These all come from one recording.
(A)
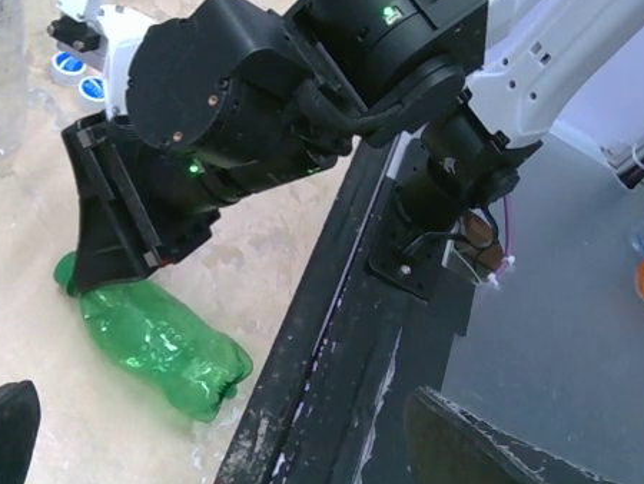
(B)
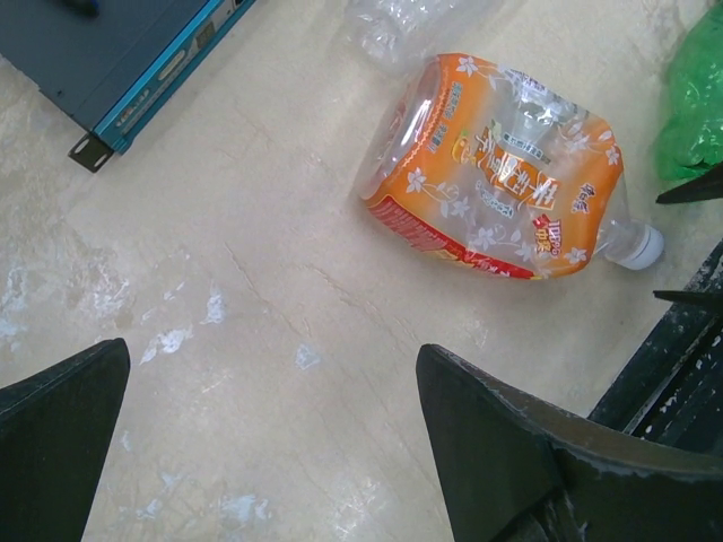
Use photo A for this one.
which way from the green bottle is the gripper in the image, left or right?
Right.
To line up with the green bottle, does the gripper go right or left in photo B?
Right.
